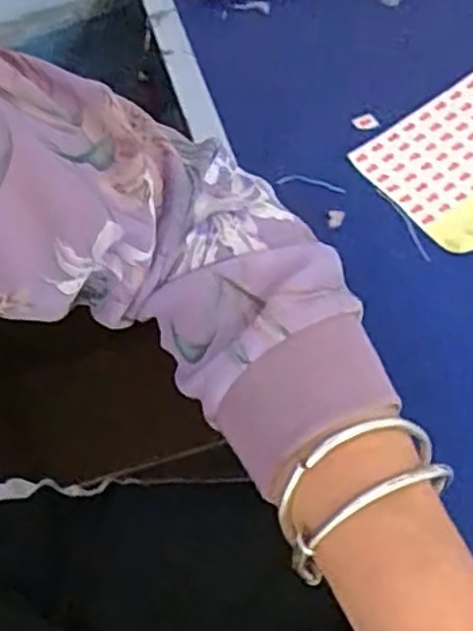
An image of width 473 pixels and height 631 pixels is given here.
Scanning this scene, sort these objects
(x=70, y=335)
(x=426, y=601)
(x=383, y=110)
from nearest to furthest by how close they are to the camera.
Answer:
1. (x=426, y=601)
2. (x=383, y=110)
3. (x=70, y=335)

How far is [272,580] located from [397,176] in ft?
0.90

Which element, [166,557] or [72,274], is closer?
[72,274]

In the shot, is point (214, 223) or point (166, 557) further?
point (166, 557)

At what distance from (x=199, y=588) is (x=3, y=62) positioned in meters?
0.36

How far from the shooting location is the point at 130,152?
306 mm

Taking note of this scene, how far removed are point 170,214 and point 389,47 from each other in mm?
237

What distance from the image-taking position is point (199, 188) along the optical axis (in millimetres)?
329

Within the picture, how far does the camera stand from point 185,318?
326 millimetres

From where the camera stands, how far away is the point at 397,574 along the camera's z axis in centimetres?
25.2

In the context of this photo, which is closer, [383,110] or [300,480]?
[300,480]

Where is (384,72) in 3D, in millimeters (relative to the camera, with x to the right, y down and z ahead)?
(90, -149, 470)

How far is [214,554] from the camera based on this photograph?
535mm

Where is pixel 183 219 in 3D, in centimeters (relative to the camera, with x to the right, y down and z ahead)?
(-2.2, -4.0, 32.1)

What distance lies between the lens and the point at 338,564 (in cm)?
26.6

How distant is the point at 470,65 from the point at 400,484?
299 mm

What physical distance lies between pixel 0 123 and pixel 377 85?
272 millimetres

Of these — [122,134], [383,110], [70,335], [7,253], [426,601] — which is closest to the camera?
[426,601]

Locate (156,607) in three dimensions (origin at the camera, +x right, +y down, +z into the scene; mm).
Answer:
(-51, 185, 501)

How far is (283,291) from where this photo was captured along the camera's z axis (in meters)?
0.30

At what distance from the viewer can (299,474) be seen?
0.931 feet

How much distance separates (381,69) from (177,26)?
0.441 ft

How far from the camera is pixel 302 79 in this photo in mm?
476
